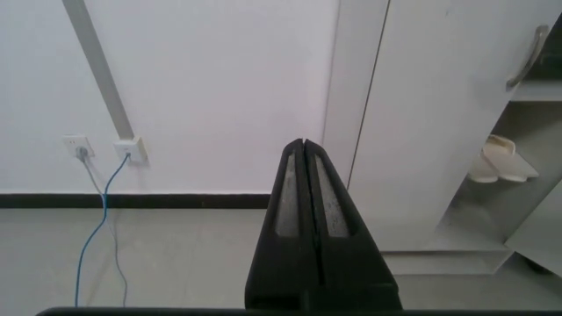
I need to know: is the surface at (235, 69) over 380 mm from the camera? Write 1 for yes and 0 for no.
1

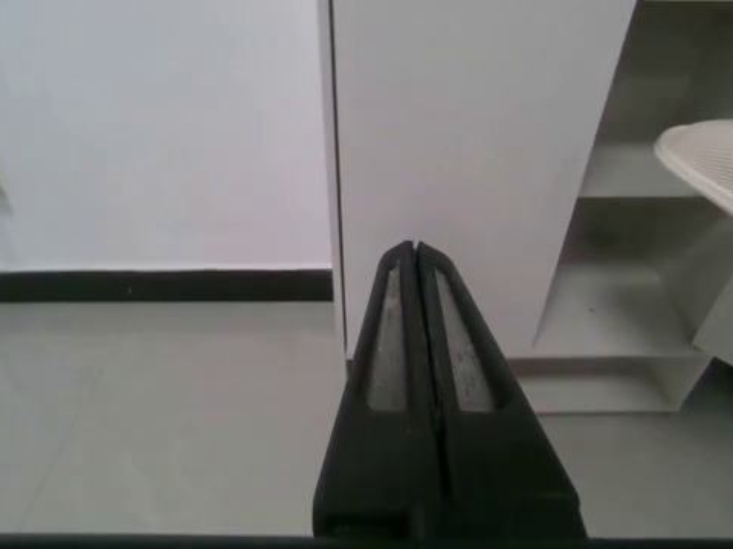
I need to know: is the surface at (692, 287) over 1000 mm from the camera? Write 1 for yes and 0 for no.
0

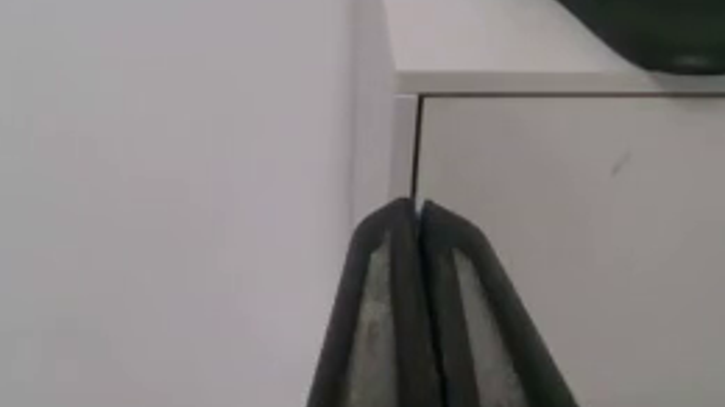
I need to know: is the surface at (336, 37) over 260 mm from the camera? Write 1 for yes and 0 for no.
1

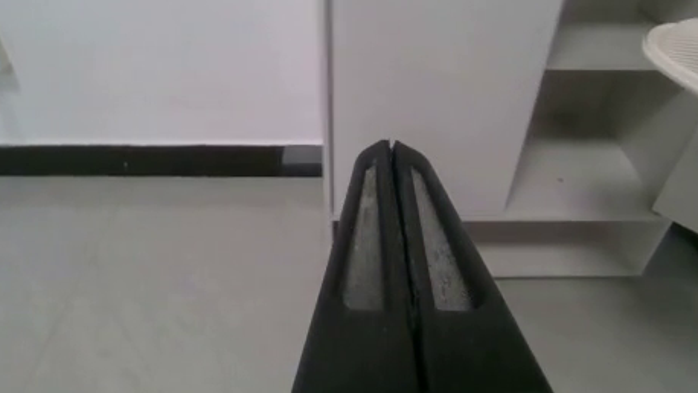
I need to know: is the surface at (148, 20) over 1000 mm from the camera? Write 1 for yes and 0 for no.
0

